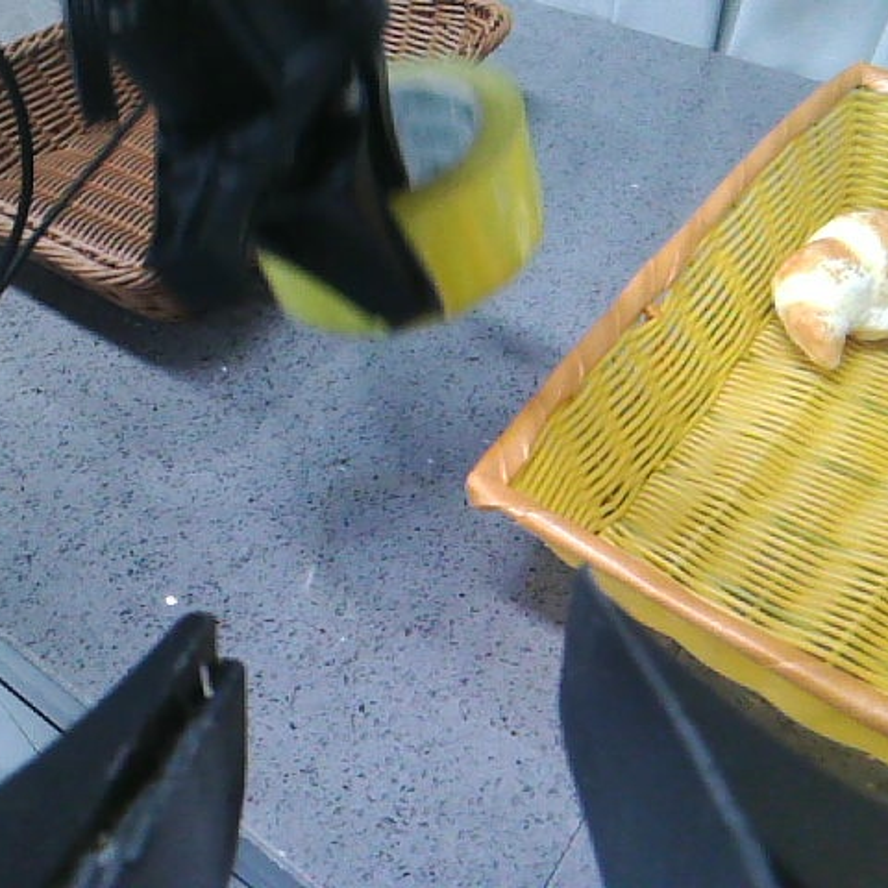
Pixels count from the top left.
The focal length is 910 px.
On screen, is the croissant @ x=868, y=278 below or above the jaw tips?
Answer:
above
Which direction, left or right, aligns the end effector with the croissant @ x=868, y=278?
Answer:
right
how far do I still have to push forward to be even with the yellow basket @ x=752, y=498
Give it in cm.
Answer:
about 25.4 cm
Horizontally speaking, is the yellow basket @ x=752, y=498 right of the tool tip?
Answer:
yep
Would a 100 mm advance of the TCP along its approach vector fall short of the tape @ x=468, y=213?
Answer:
yep
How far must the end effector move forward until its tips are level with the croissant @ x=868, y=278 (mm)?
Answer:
about 324 mm
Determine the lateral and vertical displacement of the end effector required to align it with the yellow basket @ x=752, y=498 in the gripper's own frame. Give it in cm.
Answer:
right: 15.3 cm and down: 9.5 cm
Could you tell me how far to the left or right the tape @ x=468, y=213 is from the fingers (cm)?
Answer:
right: 2.4 cm
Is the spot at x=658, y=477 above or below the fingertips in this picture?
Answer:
above
